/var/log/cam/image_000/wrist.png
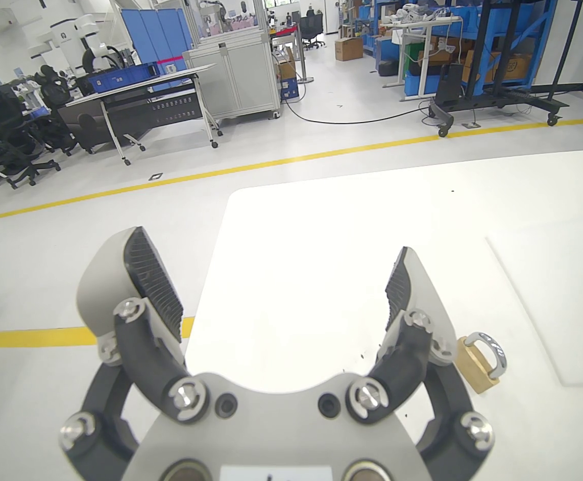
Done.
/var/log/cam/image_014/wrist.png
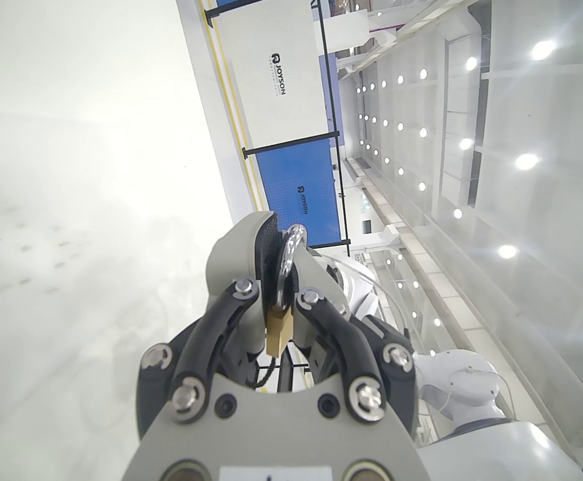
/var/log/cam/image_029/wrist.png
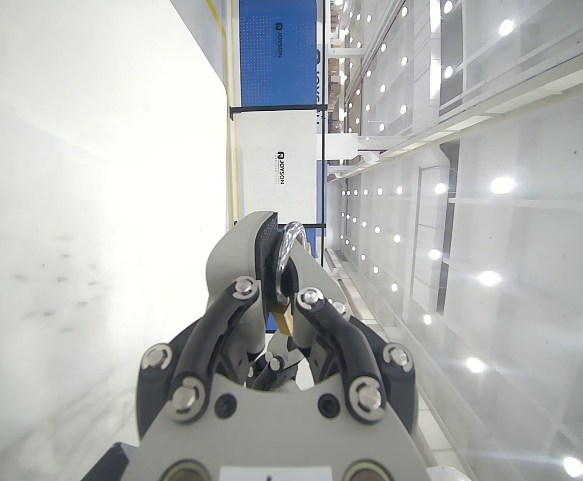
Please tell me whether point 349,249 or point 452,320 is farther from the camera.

My answer is point 349,249.

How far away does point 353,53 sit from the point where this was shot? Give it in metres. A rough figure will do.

About 7.9 m from the camera.

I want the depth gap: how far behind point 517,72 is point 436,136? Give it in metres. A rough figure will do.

The gap is 2.2 m.

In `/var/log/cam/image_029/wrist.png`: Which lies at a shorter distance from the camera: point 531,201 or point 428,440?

It's point 531,201.

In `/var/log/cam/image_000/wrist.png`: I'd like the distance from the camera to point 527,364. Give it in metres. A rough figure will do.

Close to 0.2 m.

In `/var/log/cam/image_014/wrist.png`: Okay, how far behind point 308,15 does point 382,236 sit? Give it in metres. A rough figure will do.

Roughly 6.7 m farther from the camera.

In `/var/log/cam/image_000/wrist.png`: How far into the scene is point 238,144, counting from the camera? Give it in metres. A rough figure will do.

Maybe 2.5 m.

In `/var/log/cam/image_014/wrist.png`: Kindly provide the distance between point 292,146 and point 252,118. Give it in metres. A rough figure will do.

Around 0.5 m.

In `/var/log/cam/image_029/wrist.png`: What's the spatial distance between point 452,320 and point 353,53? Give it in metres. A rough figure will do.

~8.8 m

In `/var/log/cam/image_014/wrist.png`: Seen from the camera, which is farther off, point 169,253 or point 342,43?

Point 342,43, it's more distant.

